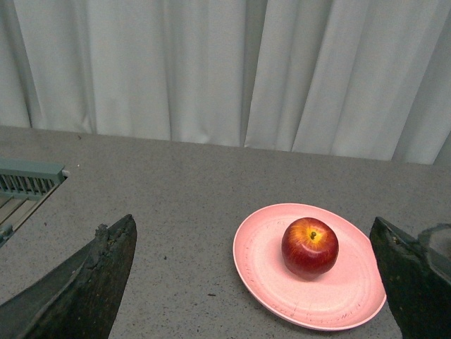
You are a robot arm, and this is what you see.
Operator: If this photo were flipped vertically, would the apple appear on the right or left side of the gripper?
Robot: right
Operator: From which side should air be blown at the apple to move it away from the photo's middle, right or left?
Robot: left
